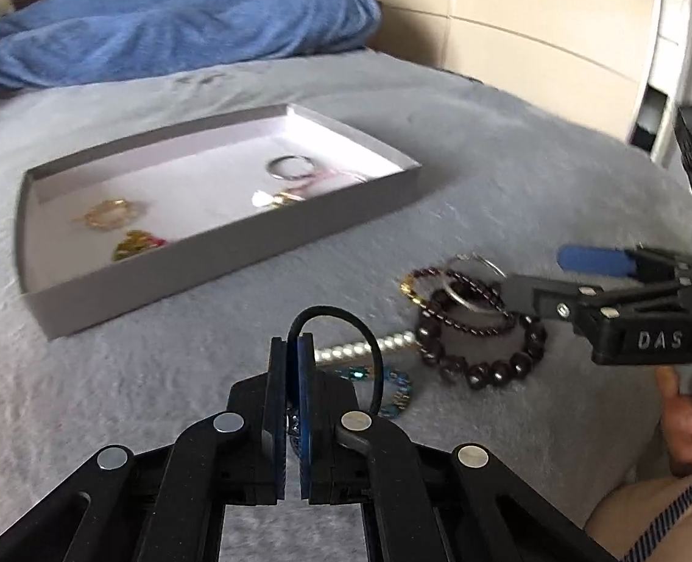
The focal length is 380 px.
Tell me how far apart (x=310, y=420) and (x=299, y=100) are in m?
0.557

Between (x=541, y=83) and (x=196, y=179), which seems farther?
(x=541, y=83)

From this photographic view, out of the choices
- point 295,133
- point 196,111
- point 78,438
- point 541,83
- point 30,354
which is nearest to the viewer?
point 78,438

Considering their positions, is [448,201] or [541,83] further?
[541,83]

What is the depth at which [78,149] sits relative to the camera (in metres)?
0.350

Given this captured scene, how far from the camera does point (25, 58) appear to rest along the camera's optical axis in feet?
1.819

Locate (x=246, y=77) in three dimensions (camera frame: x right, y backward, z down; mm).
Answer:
(-185, -636, -397)

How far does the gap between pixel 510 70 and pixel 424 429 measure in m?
1.496

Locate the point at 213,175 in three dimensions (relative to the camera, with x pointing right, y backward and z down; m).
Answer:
(-0.116, -0.308, -0.093)

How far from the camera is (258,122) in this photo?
368 mm

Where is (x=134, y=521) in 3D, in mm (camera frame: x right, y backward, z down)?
(-39, -54, 49)

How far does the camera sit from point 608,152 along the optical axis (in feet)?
1.760

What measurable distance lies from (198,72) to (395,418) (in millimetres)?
864

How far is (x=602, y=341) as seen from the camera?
114 millimetres

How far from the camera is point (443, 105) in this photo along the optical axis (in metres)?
0.606

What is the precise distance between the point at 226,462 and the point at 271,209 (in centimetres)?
16.0

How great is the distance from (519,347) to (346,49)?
3.636ft

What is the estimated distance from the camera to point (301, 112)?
0.375 meters

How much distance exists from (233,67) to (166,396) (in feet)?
2.788

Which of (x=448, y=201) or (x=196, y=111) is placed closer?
(x=448, y=201)

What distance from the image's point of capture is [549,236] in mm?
297

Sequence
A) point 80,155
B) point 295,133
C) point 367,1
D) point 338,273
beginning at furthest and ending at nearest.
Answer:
1. point 367,1
2. point 295,133
3. point 80,155
4. point 338,273

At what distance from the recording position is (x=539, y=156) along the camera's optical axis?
464 millimetres
